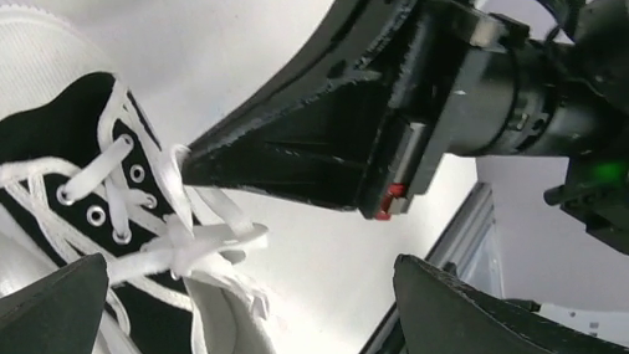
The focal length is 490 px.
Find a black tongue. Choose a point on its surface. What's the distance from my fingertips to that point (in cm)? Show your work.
Where the fingertips would meet: pixel (248, 266), depth: about 14.9 cm
Black tongue: pixel (59, 128), depth: about 21.5 cm
Forward = object depth - fingertip depth = 21.5 - 14.9 = 6.6 cm
Right of the fingertips: about -8.5 cm
Down from the fingertips: about -5.3 cm
Total distance = sqrt(forward^2 + right^2 + down^2) = sqrt(6.6^2 + (-8.5)^2 + (-5.3)^2) = 12.0 cm
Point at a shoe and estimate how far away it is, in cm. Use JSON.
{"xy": [25, 118], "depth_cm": 20.4}
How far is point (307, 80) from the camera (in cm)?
20.2
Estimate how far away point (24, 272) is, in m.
0.248
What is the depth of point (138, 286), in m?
0.222
